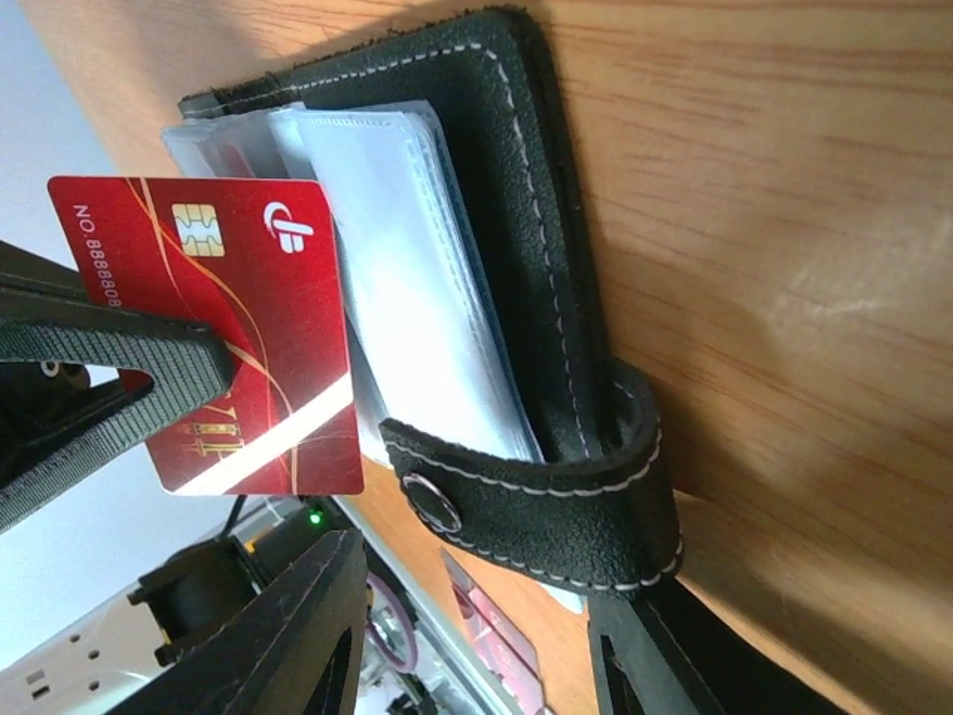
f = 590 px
### You're looking through the wrist camera. How would you move to aim straight at the card holder at (584,522) (mm)?
About 11 mm right and 30 mm up.

### how should the end effector move to reach the red credit card at (233,253), relative to itself
Report lengths in mm.
To get to the red credit card at (233,253): 49 mm left, 39 mm up and 43 mm forward.

